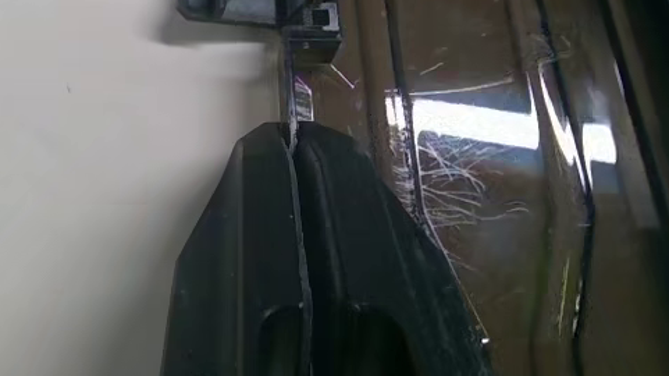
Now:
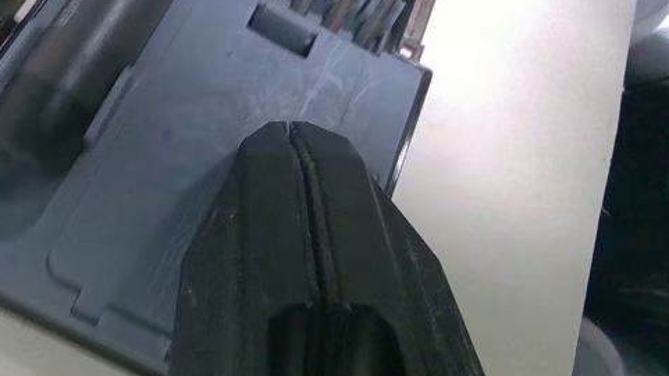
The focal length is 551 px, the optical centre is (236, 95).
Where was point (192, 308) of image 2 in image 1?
on the gripper
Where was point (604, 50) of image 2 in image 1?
out of view
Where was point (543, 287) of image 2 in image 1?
out of view
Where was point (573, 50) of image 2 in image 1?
out of view
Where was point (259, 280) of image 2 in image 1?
on the gripper
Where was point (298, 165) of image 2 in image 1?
on the gripper
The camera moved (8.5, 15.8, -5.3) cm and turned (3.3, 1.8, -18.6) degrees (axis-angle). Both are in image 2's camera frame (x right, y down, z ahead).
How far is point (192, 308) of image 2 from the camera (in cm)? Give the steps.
Match in image 1: it moves with the camera, so can't triangulate
Estimated depth ≈ 6.0 cm
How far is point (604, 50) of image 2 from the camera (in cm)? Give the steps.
Match in image 1: out of view, so can't triangulate
Estimated depth ≈ 15.4 cm
